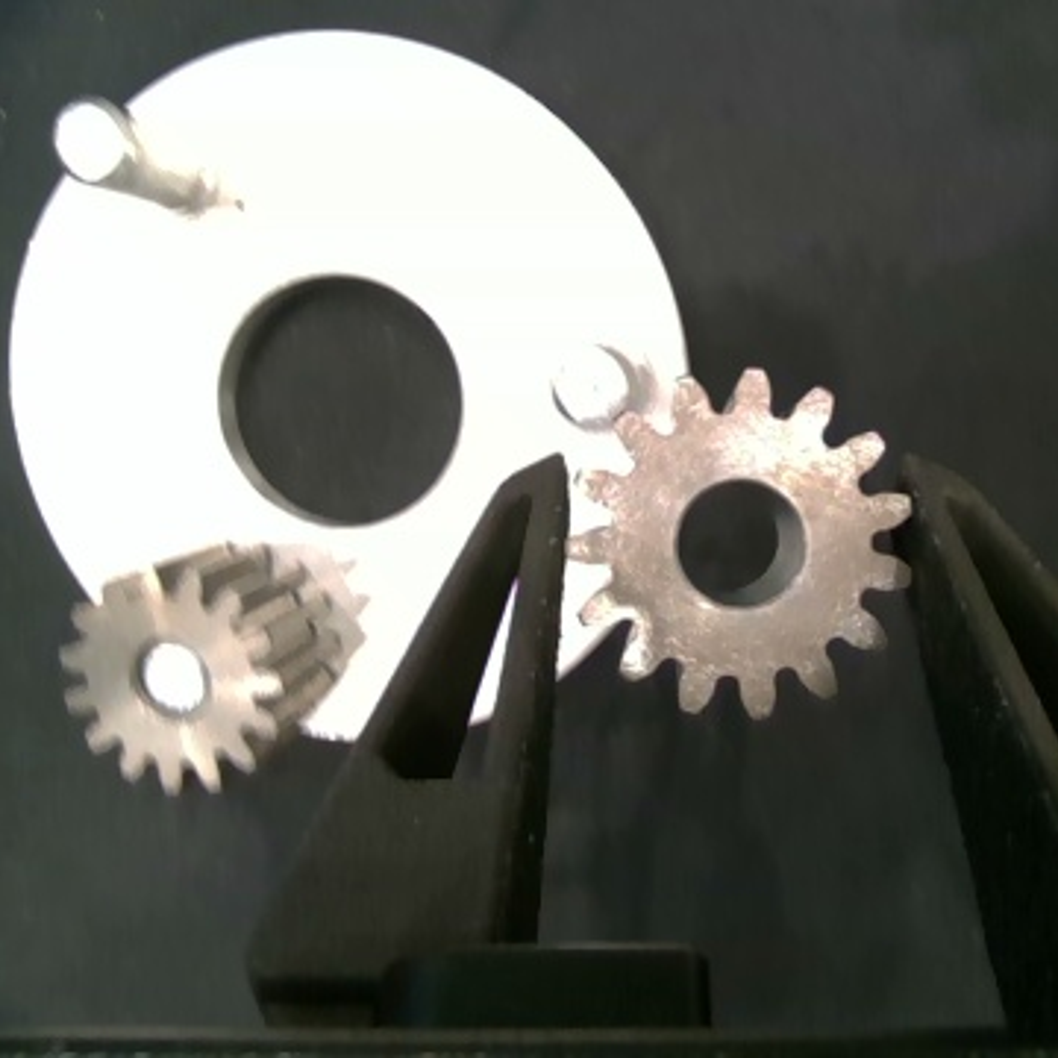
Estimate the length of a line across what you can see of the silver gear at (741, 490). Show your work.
Physical size ≈ 3.5 cm
Endpoints: (734, 676), (747, 371)
Size in the image = √((747 - 734)² + (676 - 371)²) = 305 px
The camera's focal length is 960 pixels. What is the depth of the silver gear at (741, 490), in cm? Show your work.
Distance = focal length × physical size / size in the image = 960 × 3.5 / 305 = 11.0 cm
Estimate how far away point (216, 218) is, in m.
0.184
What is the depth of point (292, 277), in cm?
18.6
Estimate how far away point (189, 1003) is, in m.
0.222
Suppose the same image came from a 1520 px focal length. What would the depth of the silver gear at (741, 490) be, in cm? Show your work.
Distance = focal length × physical size / size in the image = 1520 × 3.5 / 305 = 17.4 cm
